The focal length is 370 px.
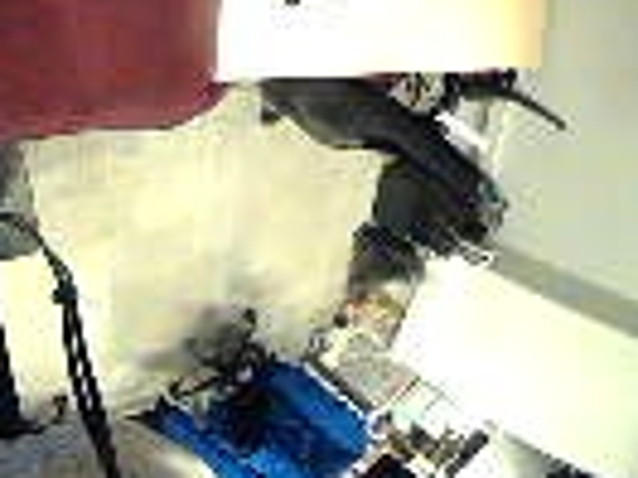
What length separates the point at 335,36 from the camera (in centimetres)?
53.5

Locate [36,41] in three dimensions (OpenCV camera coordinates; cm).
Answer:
(-27.0, -16.9, 25.3)

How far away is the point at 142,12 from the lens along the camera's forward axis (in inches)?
12.36

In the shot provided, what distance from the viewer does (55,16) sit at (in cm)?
25.3

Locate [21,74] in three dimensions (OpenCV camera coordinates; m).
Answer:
(-0.285, -0.135, 0.262)

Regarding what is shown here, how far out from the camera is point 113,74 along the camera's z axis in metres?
0.330

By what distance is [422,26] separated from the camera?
2.235ft

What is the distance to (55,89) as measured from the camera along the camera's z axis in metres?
0.295

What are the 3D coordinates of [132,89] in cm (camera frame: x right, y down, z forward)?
(-20.4, -15.5, 35.6)

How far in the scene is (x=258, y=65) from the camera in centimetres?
46.4

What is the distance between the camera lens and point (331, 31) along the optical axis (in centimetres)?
52.5

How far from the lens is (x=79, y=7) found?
10.40 inches
